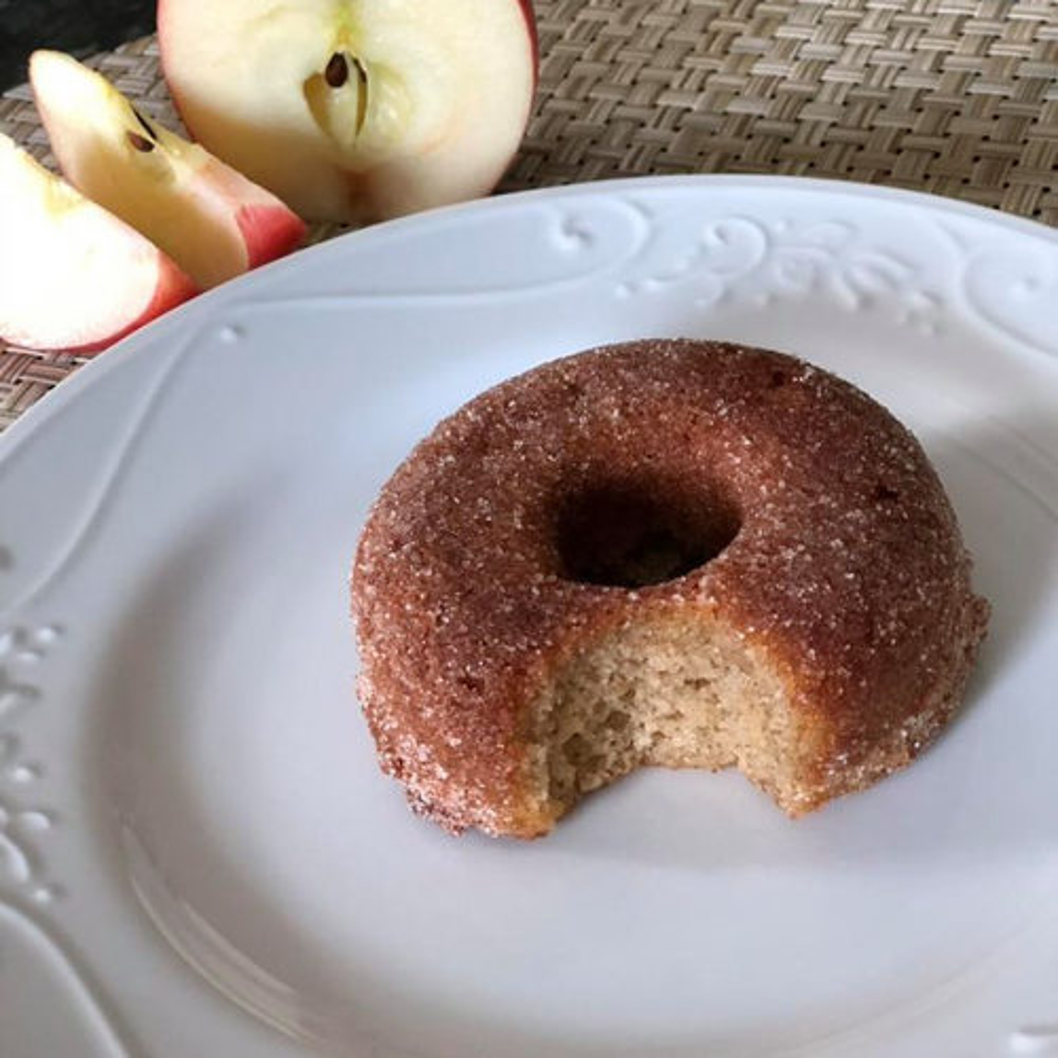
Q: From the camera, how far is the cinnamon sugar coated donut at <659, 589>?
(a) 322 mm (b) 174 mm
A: a
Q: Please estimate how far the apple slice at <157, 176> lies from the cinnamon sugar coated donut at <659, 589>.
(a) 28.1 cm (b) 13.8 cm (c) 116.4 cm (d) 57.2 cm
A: b
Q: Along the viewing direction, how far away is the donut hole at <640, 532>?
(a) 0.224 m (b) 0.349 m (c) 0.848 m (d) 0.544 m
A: b
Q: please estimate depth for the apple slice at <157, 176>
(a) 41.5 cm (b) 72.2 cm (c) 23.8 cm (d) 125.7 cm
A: a
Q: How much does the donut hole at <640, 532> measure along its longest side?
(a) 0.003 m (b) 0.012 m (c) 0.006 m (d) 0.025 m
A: d
